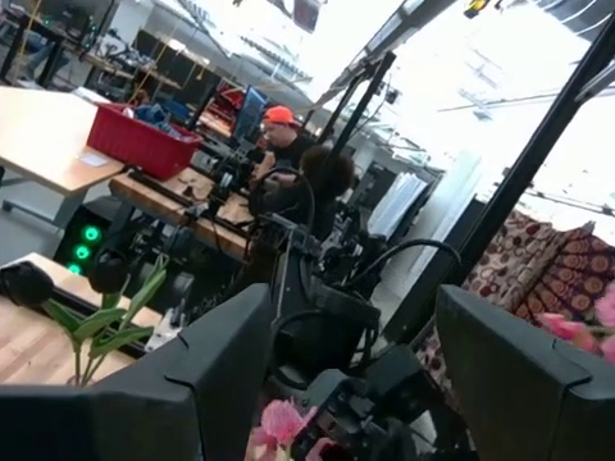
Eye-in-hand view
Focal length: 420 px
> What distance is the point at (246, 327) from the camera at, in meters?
About 0.08 m.
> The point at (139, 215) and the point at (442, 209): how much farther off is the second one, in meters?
About 3.00 m.
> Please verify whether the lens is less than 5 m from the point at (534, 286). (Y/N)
Y.
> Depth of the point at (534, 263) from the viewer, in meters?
About 2.98 m.
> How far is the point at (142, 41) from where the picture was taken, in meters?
About 4.99 m.
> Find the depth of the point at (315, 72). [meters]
About 5.17 m.
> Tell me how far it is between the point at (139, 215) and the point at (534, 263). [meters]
About 2.68 m.
